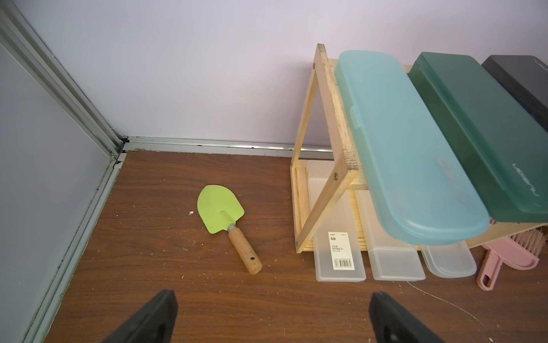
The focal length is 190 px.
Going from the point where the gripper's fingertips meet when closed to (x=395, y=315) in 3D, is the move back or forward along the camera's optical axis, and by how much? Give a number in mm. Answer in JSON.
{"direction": "back", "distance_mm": 21}

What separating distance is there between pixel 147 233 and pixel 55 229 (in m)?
0.142

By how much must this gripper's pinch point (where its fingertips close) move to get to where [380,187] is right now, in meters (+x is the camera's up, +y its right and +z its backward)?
(0.047, 0.077, -0.045)

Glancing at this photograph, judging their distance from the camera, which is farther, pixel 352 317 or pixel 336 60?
pixel 352 317

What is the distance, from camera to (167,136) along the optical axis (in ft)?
1.514

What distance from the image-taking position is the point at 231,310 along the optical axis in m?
0.293

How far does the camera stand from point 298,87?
362mm

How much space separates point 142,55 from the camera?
0.320 m

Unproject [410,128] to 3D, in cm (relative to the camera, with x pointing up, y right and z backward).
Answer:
(4.4, 11.8, -16.7)

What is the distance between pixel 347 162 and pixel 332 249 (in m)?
0.192

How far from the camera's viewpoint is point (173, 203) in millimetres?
372

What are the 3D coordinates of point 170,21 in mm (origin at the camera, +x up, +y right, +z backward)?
(222, -153, -283)

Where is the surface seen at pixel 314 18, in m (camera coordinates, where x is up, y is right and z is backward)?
(0.219, 0.058, -0.274)

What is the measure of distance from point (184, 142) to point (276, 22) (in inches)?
12.11

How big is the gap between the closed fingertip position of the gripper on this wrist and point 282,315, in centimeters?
24.4

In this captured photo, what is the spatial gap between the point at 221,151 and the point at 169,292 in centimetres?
37.9

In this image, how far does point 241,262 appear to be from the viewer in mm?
327

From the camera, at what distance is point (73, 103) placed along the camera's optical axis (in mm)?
344

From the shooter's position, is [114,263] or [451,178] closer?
[451,178]

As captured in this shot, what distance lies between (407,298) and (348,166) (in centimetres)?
30.9

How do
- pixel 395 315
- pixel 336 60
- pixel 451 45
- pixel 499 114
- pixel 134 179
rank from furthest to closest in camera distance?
1. pixel 134 179
2. pixel 451 45
3. pixel 336 60
4. pixel 499 114
5. pixel 395 315

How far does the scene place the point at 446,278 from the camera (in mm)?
343

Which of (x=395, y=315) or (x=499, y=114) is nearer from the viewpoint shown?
(x=395, y=315)

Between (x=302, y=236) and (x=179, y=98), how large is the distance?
1.119 feet

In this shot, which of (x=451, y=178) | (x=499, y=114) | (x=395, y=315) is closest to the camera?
(x=395, y=315)

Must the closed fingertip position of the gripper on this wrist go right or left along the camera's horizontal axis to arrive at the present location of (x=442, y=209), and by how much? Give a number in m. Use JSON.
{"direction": "right", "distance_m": 0.116}

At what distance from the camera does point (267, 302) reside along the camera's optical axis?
301mm
